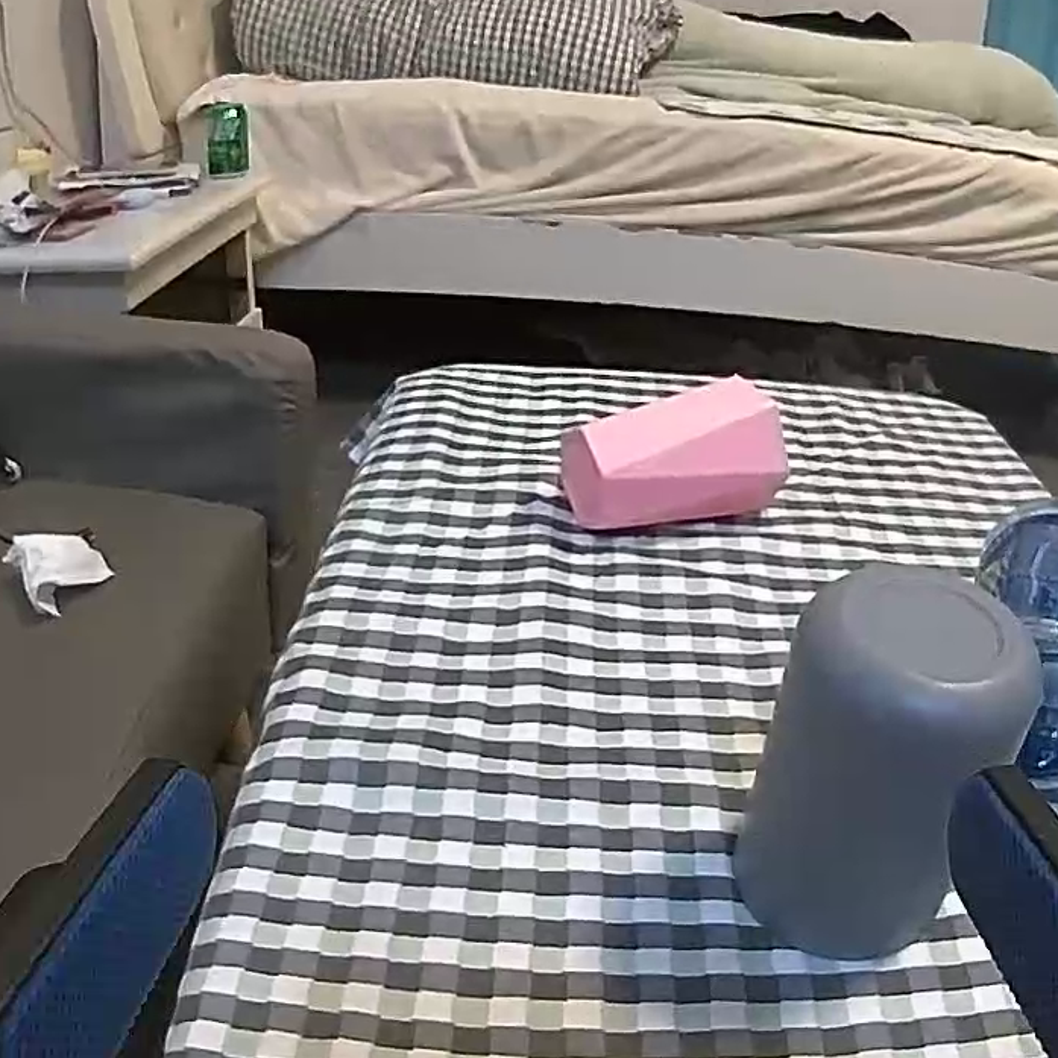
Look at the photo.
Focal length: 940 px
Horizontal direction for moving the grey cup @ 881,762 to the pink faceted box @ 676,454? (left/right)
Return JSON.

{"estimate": "left"}

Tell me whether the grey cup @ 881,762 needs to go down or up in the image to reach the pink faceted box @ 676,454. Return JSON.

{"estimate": "up"}

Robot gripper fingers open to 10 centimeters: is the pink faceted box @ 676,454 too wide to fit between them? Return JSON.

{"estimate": false}

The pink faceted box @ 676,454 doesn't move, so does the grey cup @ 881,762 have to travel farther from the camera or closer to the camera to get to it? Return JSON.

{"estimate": "farther"}

